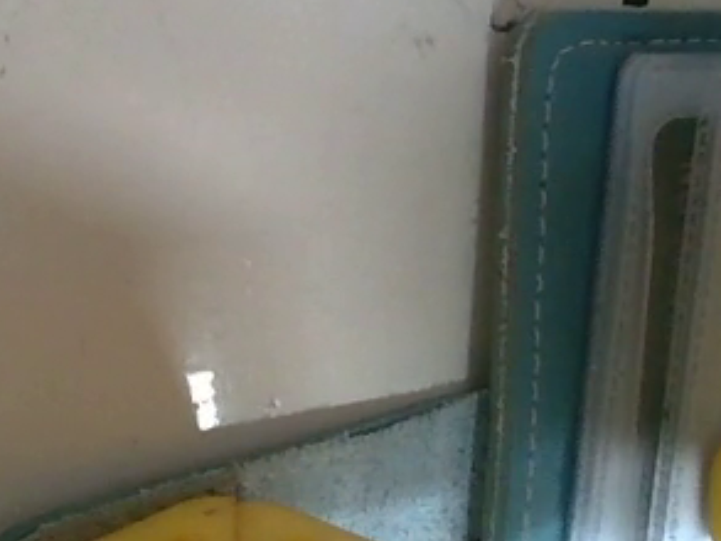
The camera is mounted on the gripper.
What's the distance to the surface at [591, 153] from the camera position? Roughly is fine. Say it as you would aloud. Four inches.
Could you work out the distance between the surface at [141, 311] and the surface at [316, 438]? Roughly is fine. Say it as you would aloud. One inch.
How far back from the lens is the surface at [328, 338]? Roughly is fine. Say it as you would aloud. Four inches.
Along the viewing direction, how far away is the surface at [303, 475]? Roughly is fine. Say it as you would aloud. Four inches.
Is the surface at [276, 475] more distant from the camera than 7 inches? No.
For the log: distance between the surface at [328, 338] and the surface at [114, 461]? Roughly is fine. Say it as you would aloud. One inch.
How far back from the lens is the surface at [316, 438]? Roughly is fine. Say it as you would aloud. Four inches.
What distance is the surface at [141, 311] from the camera at? Roughly is fine. Say it as you would aloud. Three inches.
